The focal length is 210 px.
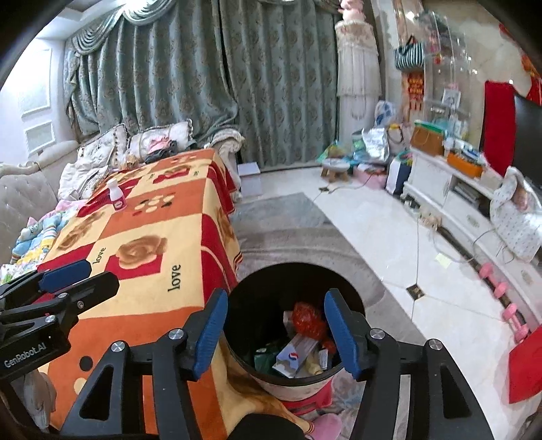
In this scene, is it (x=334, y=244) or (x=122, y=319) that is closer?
(x=122, y=319)

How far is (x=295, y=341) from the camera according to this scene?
1.225ft

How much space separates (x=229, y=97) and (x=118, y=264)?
6.297ft

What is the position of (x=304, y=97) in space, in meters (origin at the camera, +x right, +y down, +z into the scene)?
(0.345, -1.546, 1.863)

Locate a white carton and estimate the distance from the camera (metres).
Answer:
(295, 355), 0.345 metres

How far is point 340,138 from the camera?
6.756 ft

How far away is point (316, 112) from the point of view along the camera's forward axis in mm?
1996

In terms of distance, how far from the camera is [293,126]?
2.045 metres

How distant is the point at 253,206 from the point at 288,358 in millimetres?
1263

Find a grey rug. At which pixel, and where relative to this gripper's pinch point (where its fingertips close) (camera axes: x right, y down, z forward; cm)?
[288, 216], offset (10.1, -19.3, 123.4)

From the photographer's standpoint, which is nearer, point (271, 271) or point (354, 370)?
point (354, 370)

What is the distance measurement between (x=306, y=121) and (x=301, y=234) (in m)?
1.559

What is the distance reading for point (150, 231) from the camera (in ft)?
1.438

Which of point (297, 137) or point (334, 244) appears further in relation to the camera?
point (297, 137)

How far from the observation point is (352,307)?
0.290 metres

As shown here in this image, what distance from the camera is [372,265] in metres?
0.974

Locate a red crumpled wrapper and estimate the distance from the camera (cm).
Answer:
(307, 318), 36.3 cm

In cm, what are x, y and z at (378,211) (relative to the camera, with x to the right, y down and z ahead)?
(77.4, -21.5, 138.5)

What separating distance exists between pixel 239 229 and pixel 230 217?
0.570ft

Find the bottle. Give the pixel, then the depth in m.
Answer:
(117, 196), 0.537 m

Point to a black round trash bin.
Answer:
(351, 287)

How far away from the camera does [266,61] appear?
1524 mm
